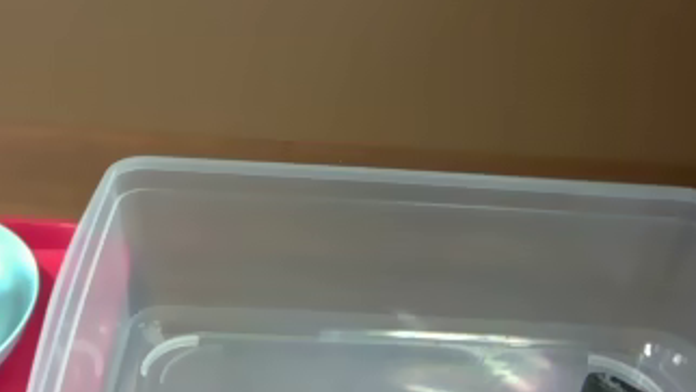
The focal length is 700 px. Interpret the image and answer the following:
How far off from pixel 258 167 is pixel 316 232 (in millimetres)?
46

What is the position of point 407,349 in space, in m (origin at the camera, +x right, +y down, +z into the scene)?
(0.029, 0.080, 0.384)

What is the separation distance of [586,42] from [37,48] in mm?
465

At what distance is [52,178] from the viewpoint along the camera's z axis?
507 millimetres

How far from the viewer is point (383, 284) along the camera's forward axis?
0.379 m

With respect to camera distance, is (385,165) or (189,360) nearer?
(189,360)

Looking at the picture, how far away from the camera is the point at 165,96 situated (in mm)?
593

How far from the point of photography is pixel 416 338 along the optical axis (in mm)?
390

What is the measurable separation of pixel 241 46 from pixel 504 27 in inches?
8.69

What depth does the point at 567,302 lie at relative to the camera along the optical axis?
398 mm

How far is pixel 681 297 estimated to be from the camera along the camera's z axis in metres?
0.394

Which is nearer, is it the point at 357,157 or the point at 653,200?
the point at 653,200

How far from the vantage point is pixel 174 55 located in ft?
1.893

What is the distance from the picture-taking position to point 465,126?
64.3cm

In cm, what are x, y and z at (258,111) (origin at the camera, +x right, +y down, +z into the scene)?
(-8.0, -7.4, 61.2)

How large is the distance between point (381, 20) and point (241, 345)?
32.2 centimetres

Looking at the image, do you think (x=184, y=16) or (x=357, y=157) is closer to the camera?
(x=184, y=16)
